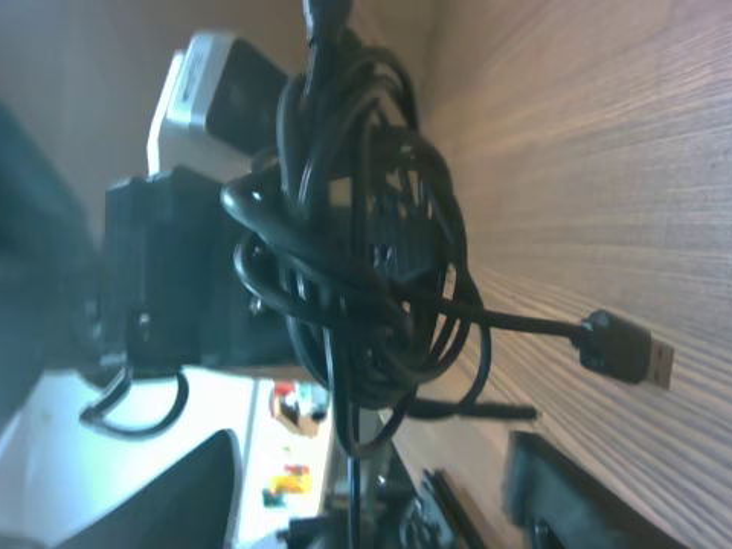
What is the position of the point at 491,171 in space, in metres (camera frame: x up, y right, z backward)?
(0.111, 0.136, -0.528)

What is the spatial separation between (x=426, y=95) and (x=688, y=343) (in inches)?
27.58

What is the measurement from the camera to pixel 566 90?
0.398 meters

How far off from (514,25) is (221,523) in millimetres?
564

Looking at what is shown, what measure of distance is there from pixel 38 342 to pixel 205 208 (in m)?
0.106

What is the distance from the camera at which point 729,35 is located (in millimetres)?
247

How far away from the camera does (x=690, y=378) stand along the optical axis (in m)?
0.243

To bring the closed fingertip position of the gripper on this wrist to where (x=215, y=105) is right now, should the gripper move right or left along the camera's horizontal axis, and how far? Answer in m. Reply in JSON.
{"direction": "left", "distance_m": 0.061}

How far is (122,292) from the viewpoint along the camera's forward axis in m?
0.163

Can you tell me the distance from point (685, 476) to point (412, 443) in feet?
1.484

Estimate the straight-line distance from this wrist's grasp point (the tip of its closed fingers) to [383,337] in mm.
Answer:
31

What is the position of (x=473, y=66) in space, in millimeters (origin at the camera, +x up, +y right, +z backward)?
(269, 139, -632)

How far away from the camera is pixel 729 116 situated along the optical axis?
0.241 metres

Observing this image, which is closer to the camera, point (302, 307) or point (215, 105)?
point (302, 307)

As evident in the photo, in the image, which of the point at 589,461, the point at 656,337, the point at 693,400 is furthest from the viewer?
the point at 589,461

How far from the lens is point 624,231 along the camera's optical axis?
306 millimetres

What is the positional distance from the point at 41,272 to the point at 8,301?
1.8 centimetres

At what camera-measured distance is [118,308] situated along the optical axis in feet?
0.530

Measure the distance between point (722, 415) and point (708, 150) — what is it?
0.442 feet

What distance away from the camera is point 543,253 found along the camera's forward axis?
1.305 feet

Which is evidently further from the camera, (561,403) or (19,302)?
(561,403)

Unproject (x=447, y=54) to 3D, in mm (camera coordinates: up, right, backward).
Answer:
(342, 127, -762)

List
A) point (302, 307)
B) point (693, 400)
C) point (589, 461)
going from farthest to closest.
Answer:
point (589, 461) > point (693, 400) > point (302, 307)

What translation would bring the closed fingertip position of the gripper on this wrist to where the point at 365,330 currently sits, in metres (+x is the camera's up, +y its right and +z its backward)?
(0.022, -0.003, -0.022)

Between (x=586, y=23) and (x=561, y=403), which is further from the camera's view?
(x=586, y=23)

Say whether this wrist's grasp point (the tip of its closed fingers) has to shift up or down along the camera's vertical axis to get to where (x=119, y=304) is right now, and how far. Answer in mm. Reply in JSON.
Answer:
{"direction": "up", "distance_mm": 25}

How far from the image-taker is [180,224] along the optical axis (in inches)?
6.67
